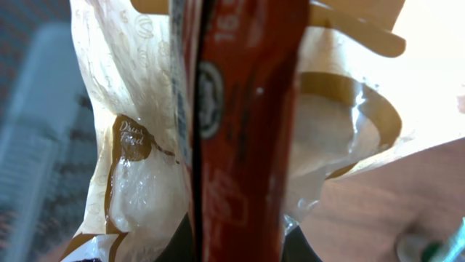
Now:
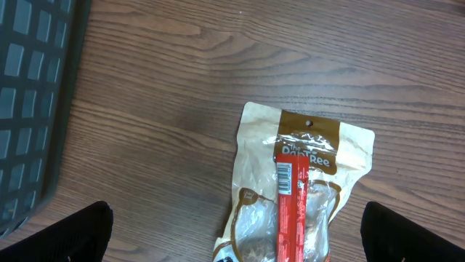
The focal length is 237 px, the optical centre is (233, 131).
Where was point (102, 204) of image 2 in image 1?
on the gripper
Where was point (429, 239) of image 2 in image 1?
on the gripper
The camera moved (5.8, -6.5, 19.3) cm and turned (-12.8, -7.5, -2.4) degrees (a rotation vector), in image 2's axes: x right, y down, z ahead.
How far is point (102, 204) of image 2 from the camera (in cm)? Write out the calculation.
Match in image 1: it moves with the camera, so can't triangulate
Depth by eye ≈ 9.0 cm
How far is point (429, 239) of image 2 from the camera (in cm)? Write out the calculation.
Match in image 1: it moves with the camera, so can't triangulate
Depth by eye ≈ 6.5 cm
